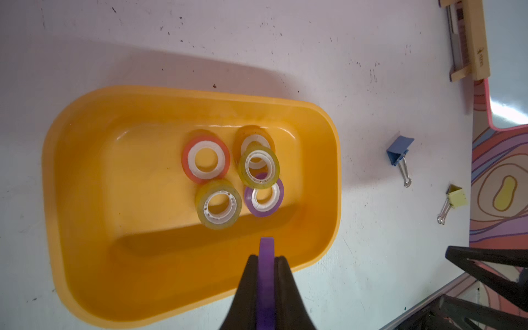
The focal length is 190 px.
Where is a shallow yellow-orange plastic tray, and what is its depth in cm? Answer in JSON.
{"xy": [142, 265], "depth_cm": 18.3}
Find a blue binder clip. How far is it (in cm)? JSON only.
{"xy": [396, 151], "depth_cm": 33.9}
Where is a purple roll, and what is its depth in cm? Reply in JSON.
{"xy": [261, 210], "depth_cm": 23.6}
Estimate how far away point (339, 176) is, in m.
0.213
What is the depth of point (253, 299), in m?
0.067
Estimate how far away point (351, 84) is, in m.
0.304
